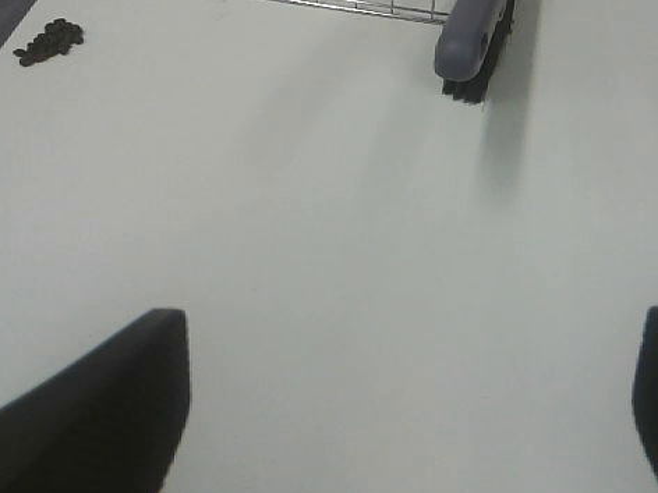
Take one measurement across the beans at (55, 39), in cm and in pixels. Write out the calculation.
Physical size ≈ 5.9 cm
Opposite edges: (19, 63), (77, 25)
Size in the image = √((77 − 19)² + (63 − 25)²) = 69 px
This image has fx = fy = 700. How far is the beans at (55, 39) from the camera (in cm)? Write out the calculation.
Distance from the camera = focal length × physical size / size in the image = 700 × 5.9 / 69 = 59.9 cm
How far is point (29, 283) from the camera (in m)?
0.425
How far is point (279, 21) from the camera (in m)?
0.634
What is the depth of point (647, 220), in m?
0.490
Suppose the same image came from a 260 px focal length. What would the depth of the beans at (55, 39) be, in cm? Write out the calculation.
Distance from the camera = focal length × physical size / size in the image = 260 × 5.9 / 69 = 22.2 cm
